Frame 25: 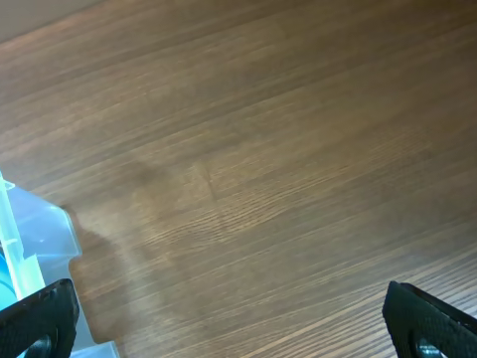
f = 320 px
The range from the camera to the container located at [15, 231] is 0.25 m.
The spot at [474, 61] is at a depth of 0.41 m.
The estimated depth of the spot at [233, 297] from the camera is 0.35 m.
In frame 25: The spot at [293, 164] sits 0.39 m from the camera.
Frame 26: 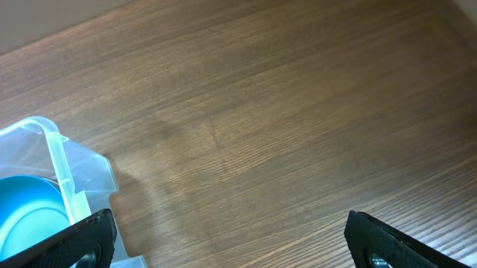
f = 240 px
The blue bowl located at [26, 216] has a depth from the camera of 0.34 m.
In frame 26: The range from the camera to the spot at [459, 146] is 0.36 m.
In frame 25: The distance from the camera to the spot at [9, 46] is 0.46 m.
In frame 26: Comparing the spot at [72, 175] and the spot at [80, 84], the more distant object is the spot at [80, 84].
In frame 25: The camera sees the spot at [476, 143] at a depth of 0.38 m.
